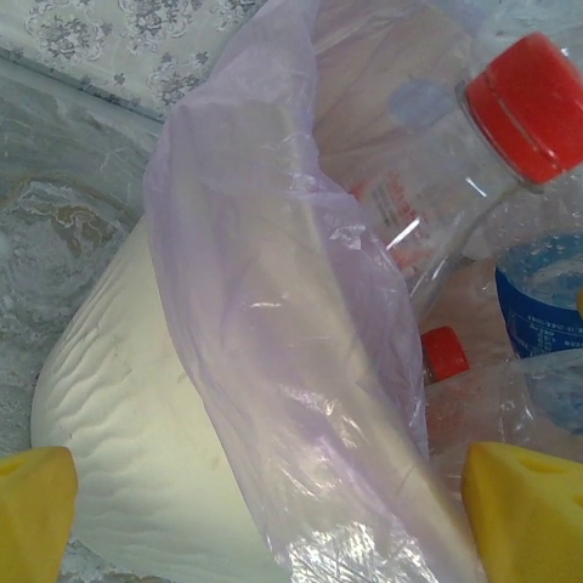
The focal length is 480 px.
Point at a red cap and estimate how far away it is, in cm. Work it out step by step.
Location: (533, 103)
Opposite edges: (498, 57), (578, 164)
Apparent size = sqrt((578 - 498)^2 + (164 - 57)^2) = 134 px
True size: about 2.8 cm
Depth = focal length * true size / apparent size = 480 * 2.8 / 134 = 10.0 cm
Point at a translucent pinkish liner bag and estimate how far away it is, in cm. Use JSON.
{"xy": [293, 324], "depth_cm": 8.6}
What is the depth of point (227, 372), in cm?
9.1
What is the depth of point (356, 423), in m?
0.082
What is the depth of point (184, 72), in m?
0.479
